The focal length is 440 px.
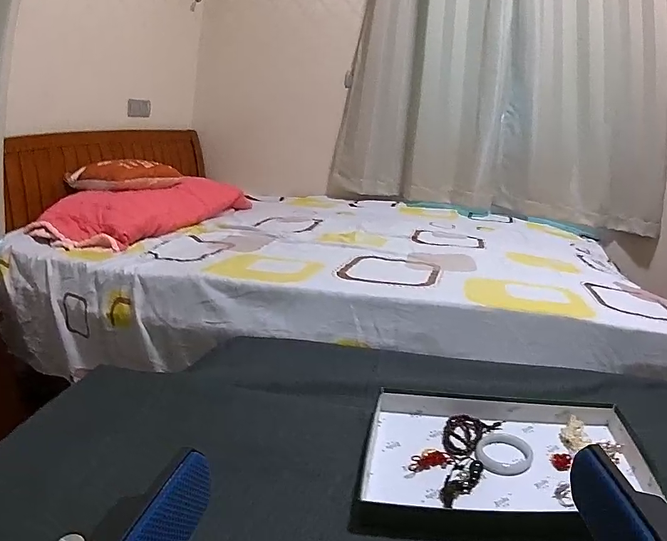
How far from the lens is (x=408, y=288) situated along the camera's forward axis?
0.860 meters

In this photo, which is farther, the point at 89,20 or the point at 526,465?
the point at 89,20

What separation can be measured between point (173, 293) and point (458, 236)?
0.959 m

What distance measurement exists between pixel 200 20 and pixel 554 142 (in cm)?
206.3

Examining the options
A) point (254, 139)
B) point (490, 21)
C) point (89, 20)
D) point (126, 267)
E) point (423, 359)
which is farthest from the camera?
point (254, 139)

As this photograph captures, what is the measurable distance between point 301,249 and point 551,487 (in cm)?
89.9

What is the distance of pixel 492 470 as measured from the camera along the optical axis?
1.395 ft

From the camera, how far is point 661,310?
0.792m

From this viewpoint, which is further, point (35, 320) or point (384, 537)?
point (35, 320)

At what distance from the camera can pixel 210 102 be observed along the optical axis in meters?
2.345

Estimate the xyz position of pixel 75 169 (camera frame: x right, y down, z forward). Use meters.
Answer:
(-1.051, -0.436, 1.537)

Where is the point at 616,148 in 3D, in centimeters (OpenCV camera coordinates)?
(132.1, -63.9, 174.4)

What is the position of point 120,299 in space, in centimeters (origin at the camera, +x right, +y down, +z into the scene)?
(-50.3, 5.3, 94.6)

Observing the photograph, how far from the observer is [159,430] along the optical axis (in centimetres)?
49.5

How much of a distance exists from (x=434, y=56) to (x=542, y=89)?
0.531m

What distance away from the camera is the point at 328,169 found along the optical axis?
2.268m

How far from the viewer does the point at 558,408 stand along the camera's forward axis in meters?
0.504

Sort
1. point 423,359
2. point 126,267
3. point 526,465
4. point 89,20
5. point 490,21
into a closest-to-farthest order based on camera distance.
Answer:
point 526,465
point 423,359
point 126,267
point 89,20
point 490,21

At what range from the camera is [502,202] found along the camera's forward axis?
2.001 metres

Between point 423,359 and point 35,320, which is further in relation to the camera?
point 35,320

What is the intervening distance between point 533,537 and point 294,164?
2.183 m

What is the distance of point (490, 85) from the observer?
1842mm

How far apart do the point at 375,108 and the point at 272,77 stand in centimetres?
62.6
